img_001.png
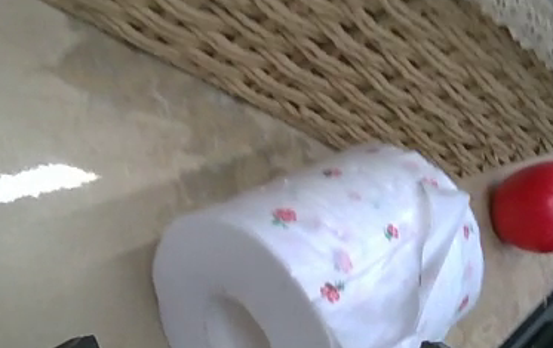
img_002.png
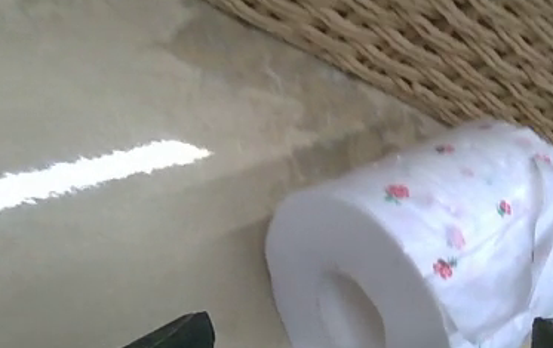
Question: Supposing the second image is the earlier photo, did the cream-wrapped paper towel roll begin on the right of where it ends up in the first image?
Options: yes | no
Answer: yes

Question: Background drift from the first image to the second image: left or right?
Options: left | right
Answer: right

